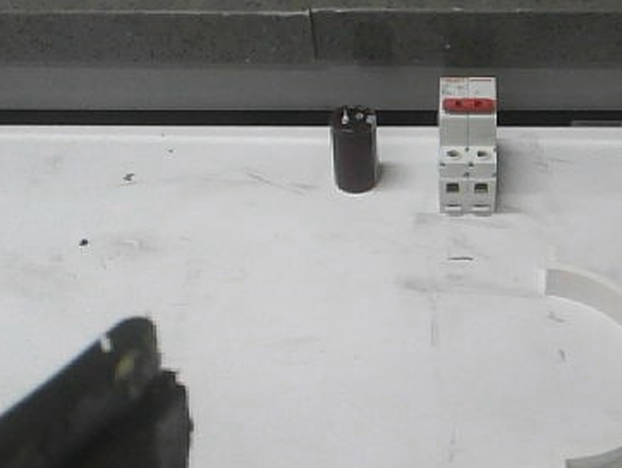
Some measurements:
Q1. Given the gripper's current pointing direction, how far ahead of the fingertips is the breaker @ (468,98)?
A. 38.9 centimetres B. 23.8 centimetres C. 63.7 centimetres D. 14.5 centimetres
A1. A.

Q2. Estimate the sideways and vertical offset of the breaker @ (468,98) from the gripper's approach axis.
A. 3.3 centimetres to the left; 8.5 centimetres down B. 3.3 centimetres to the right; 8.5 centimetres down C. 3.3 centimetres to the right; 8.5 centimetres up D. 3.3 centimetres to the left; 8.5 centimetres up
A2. B.

